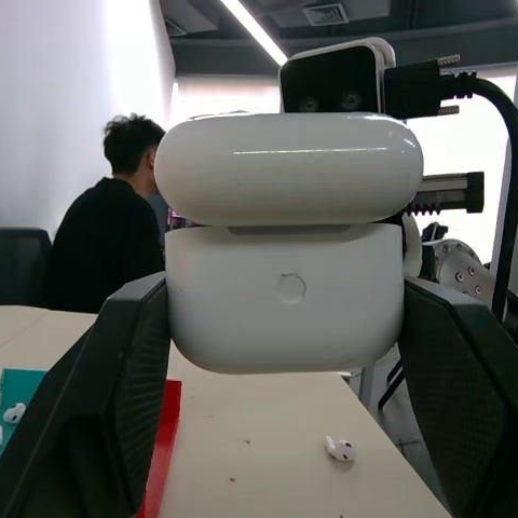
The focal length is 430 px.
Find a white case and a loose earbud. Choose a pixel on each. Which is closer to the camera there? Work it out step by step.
White case: at (285, 242), depth ≈ 8.8 cm
Loose earbud: at (339, 449), depth ≈ 34.2 cm
Depths: 8.8 < 34.2
Closer to the camera: white case
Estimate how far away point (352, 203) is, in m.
0.08
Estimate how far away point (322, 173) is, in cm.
7.9
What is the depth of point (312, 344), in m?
0.09
